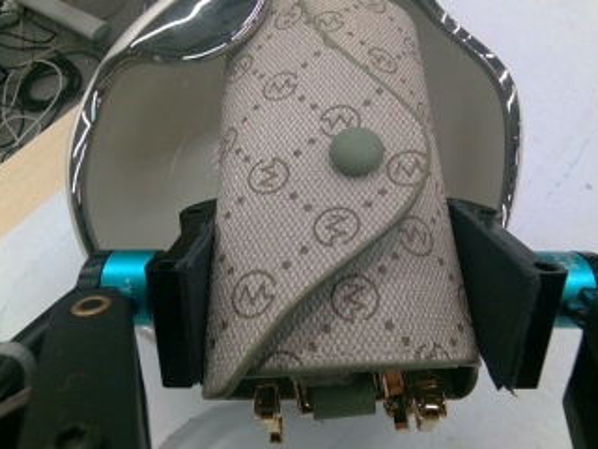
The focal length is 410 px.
1. Check whether the spot at (x=552, y=122) lies at a greater depth than the spot at (x=318, y=158).
Yes
2. Check whether the spot at (x=464, y=169) lies at a greater depth than the spot at (x=380, y=363).
Yes
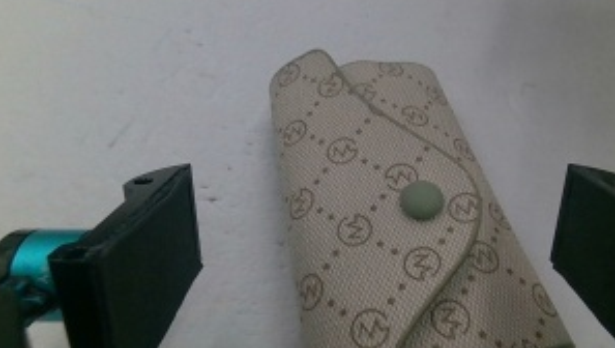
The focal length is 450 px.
3. Check whether the spot at (x=394, y=146) lies at a greater depth than the spot at (x=361, y=295).
Yes
4. Check whether the spot at (x=537, y=317) lies at a greater depth than the spot at (x=529, y=21).
No
